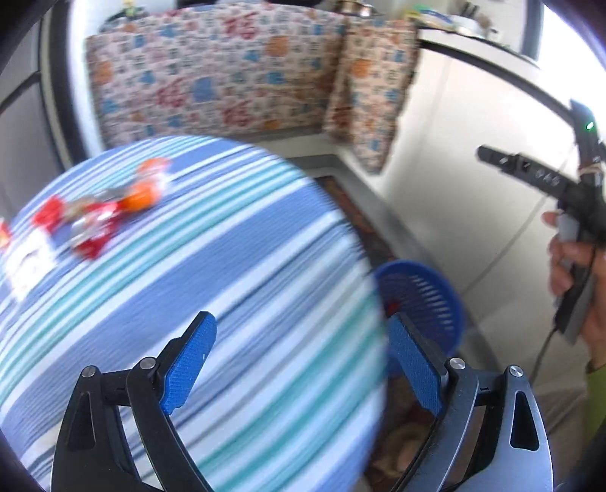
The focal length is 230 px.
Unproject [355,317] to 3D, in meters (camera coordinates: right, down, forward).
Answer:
(0.046, 0.057, 0.186)

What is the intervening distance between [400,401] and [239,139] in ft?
3.405

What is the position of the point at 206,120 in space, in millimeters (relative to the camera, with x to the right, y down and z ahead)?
(-334, -461, 693)

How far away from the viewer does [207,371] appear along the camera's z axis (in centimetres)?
14.5

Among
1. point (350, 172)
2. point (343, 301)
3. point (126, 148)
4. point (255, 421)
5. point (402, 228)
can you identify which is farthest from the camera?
point (350, 172)

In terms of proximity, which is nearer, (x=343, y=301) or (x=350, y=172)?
(x=343, y=301)

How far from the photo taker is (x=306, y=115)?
84.1cm

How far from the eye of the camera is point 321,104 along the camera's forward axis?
81.8 centimetres

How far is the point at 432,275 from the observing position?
0.451 metres

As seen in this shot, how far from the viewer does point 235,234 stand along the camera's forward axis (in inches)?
9.06

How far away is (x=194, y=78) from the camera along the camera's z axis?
55.0 cm

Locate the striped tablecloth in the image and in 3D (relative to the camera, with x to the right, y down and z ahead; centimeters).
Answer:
(235, 265), at (-5.9, 1.4, 20.6)

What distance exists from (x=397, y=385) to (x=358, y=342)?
0.512 meters

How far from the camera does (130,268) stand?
0.182 meters

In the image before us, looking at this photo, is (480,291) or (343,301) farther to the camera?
(480,291)

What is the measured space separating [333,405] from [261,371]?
0.191ft

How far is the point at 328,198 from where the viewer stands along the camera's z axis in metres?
1.010

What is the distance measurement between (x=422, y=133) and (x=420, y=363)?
73.7 centimetres
